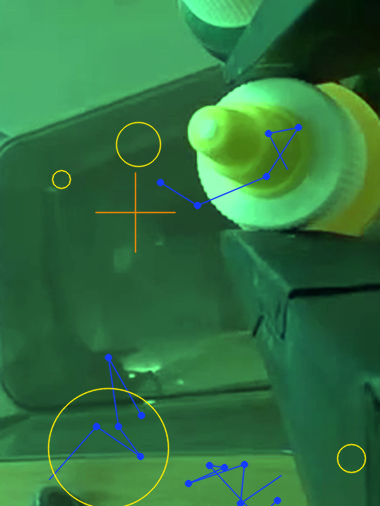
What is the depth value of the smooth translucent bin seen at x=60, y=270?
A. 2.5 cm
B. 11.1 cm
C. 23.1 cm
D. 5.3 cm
C. 23.1 cm

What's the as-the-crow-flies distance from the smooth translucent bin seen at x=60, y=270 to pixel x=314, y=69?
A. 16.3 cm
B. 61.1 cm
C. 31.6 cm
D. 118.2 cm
A. 16.3 cm

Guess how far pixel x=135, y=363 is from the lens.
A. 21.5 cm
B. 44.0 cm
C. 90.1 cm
A. 21.5 cm

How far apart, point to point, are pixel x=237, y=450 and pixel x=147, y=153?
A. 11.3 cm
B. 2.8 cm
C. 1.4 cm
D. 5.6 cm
A. 11.3 cm

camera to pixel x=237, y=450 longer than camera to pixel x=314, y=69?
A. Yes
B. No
A. Yes

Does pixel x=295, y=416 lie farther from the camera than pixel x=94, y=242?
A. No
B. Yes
A. No

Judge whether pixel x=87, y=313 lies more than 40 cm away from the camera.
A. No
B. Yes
A. No

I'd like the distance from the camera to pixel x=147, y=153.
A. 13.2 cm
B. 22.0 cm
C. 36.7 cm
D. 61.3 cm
B. 22.0 cm

